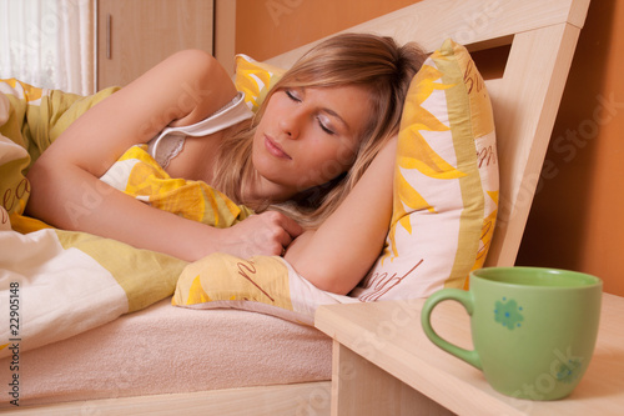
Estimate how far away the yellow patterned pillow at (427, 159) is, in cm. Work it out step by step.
Edges: (460, 44), (391, 299)
Physical span ≈ 36.5 cm
Span in pixels = √((460 - 391)² + (299 - 44)²) = 264 px
Focal length ≈ 560 px
Distance from the camera = focal length × physical span / span in pixels = 560 × 36.5 / 264 = 77.4 cm
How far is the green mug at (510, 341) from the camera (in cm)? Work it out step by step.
Edges: (421, 325), (599, 325)
Physical span ≈ 12.1 cm
Span in pixels = 599 - 421 = 178 px
Distance from the camera = focal length × physical span / span in pixels = 560 × 12.1 / 178 = 38.1 cm
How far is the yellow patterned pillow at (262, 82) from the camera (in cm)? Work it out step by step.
Edges: (282, 69), (252, 111)
Physical span ≈ 13.7 cm
Span in pixels = √((282 - 252)² + (111 - 69)²) = 52 px
Distance from the camera = focal length × physical span / span in pixels = 560 × 13.7 / 52 = 147.5 cm
